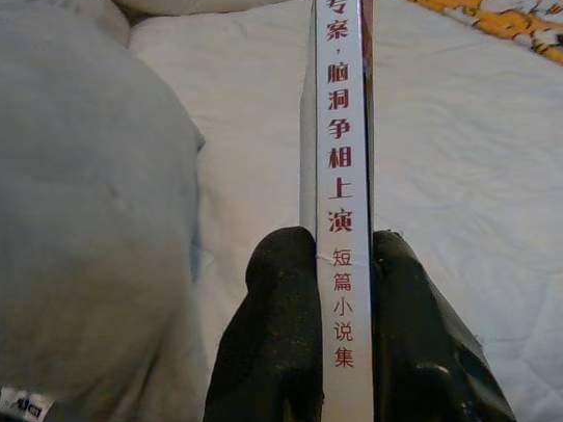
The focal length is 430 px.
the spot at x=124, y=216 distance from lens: 25 centimeters.
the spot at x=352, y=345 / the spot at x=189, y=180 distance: 33 centimeters.
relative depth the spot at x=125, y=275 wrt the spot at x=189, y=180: -16 centimeters.
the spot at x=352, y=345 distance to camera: 7 centimeters.
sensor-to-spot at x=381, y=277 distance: 8 centimeters.
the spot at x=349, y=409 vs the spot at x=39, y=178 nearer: The spot at x=349, y=409.
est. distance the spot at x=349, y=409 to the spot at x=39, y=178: 21 centimeters.
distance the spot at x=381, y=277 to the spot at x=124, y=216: 20 centimeters.
